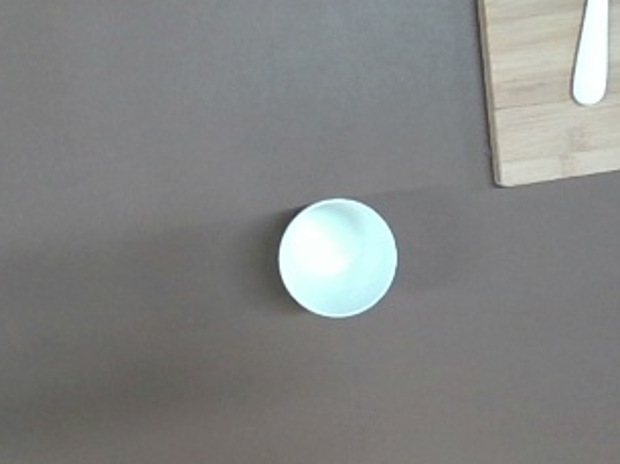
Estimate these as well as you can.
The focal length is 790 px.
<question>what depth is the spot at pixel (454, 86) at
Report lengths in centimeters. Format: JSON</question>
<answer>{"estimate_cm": 57.8}</answer>
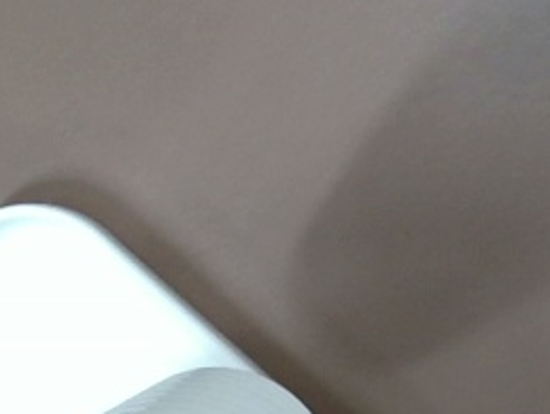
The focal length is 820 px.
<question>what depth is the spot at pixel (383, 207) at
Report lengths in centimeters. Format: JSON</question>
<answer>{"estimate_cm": 26.6}</answer>
